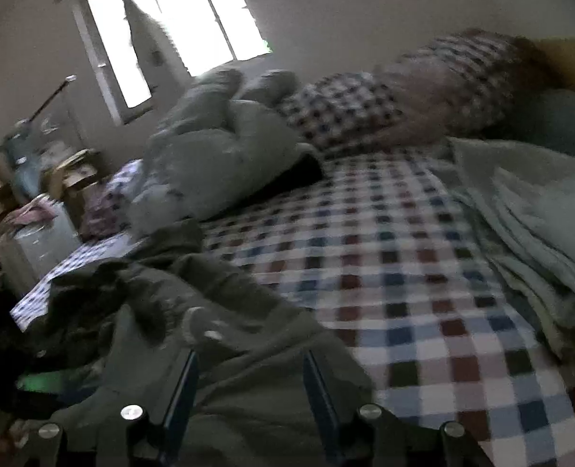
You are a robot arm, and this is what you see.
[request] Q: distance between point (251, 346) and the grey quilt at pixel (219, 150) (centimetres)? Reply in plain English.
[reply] Looks like 45.9 cm.
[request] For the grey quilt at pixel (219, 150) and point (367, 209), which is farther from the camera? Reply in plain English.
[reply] The grey quilt at pixel (219, 150) is the farther one.
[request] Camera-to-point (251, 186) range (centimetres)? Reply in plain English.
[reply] I'd estimate 61.8 cm.
